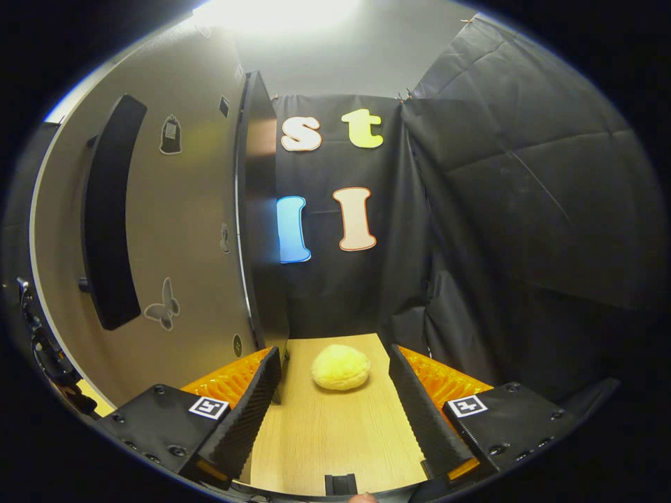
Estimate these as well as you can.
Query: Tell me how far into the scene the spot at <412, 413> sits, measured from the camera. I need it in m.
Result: 0.078
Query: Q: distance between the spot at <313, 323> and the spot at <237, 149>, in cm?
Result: 72.7
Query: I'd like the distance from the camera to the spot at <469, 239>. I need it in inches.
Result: 24.2
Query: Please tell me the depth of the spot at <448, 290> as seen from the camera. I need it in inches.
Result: 30.1
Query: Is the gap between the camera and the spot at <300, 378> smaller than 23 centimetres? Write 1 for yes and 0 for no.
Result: 0
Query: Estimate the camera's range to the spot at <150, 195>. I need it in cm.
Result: 12.6
